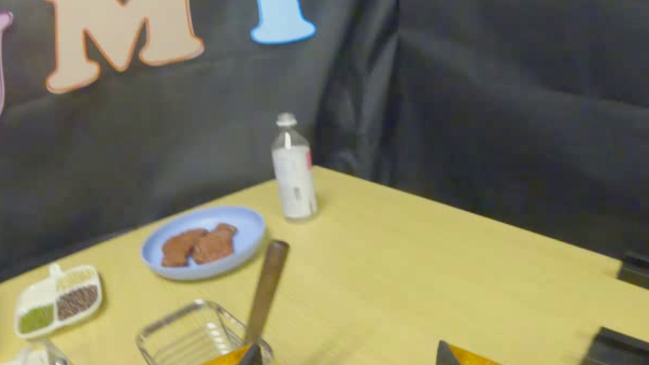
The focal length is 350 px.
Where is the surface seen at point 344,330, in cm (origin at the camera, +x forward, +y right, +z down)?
(32.5, 1.9, 16.9)

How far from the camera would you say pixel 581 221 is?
2.463ft

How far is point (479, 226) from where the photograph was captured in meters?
0.527

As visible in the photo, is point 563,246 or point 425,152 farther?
point 425,152

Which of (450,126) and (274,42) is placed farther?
(450,126)

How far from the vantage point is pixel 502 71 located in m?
0.821

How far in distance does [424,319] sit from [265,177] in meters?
0.673

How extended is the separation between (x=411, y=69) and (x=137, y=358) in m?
1.069

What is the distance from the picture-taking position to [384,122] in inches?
44.23

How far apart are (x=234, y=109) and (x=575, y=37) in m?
0.880

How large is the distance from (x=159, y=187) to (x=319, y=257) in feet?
1.593

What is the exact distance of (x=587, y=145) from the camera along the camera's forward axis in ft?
2.298

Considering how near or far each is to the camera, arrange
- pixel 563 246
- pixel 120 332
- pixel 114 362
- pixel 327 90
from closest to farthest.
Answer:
pixel 114 362, pixel 120 332, pixel 563 246, pixel 327 90

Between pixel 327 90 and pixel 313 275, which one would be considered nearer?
pixel 313 275

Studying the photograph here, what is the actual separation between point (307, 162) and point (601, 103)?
0.722 meters

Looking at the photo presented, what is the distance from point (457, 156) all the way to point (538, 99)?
12.60 inches

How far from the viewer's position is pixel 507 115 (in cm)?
84.6

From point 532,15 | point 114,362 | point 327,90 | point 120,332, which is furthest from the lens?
point 327,90

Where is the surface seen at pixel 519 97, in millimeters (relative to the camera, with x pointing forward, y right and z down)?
(808, 505, -274)

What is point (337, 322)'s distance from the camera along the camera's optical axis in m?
0.338

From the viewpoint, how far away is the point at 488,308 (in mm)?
323

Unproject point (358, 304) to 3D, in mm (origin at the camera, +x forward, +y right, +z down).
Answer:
(368, 37, 154)

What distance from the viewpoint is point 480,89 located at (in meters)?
0.884
